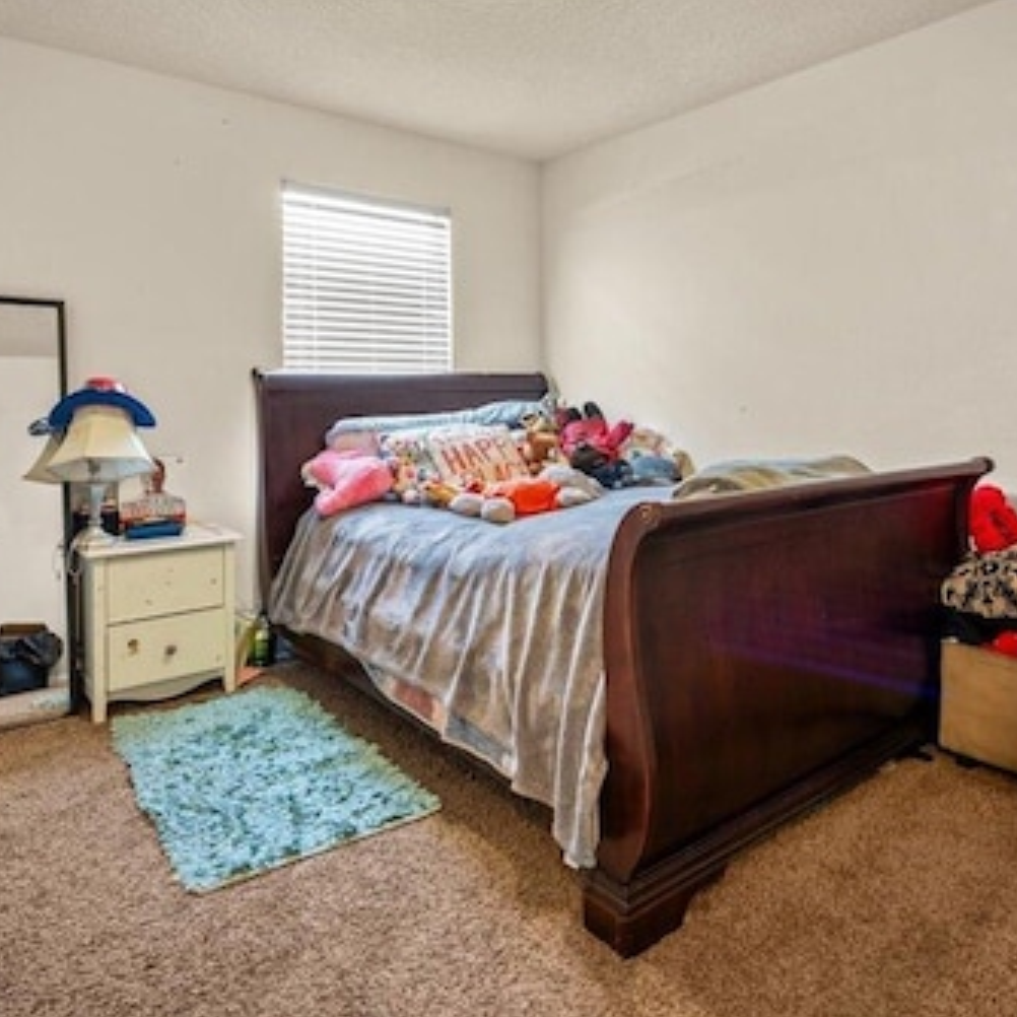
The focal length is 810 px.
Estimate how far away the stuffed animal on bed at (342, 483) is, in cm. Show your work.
Opposite edges: (302, 477), (394, 477)
Actual size ≈ 37.7 cm
Apparent size = 394 - 302 = 92 px
Distance = focal length × actual size / apparent size = 810 × 37.7 / 92 = 331.9 cm
